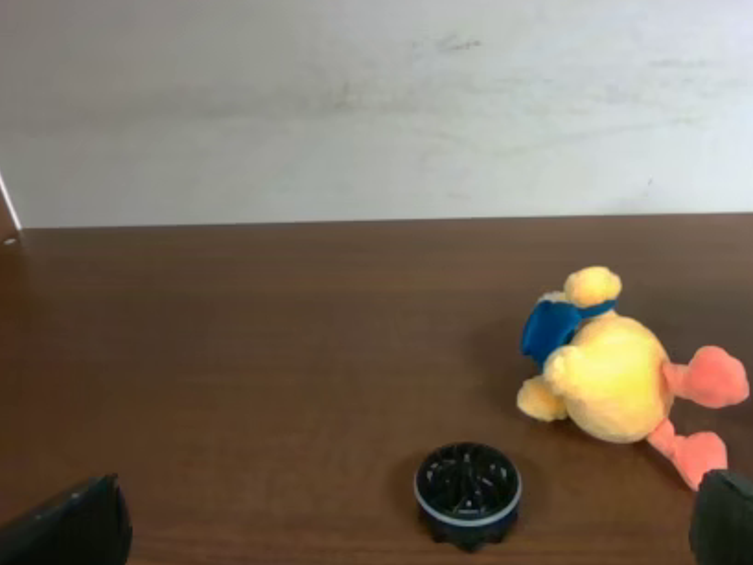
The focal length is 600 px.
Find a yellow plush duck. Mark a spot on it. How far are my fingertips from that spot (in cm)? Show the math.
Where the fingertips would meet: pixel (408, 505), depth ~ 9.5 cm
Yellow plush duck: pixel (610, 383), depth ~ 30.4 cm
Ahead = object depth - fingertip depth = 30.4 - 9.5 = 20.9 cm
Right of the fingertips ~ 10.1 cm
Down from the fingertips ~ 1.2 cm
Distance = sqrt(ahead**2 + right**2 + down**2) = sqrt(20.9**2 + 10.1**2 + 1.2**2) = 23.2 cm
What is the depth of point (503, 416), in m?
0.361
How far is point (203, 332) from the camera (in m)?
0.468
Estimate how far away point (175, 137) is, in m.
0.612
